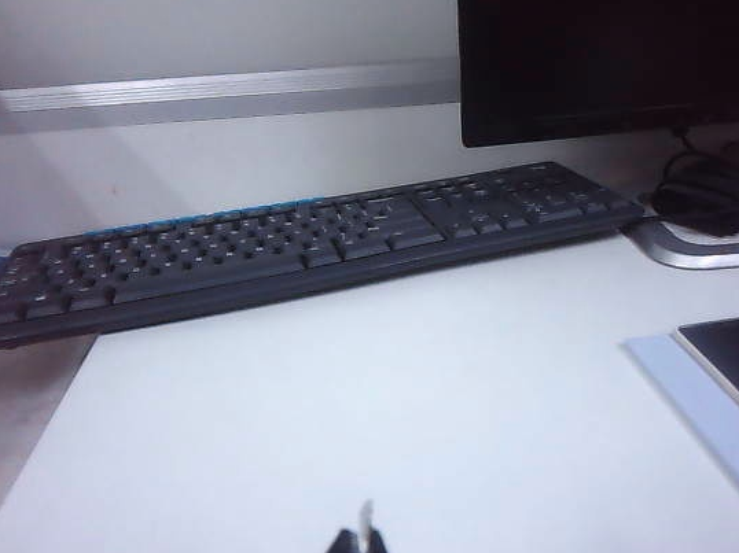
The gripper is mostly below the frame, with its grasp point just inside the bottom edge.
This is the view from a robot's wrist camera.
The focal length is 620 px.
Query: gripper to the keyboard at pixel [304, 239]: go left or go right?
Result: left
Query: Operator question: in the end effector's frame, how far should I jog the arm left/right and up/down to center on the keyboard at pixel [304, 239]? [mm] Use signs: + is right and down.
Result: -75, 87
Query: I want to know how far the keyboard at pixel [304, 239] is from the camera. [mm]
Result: 420
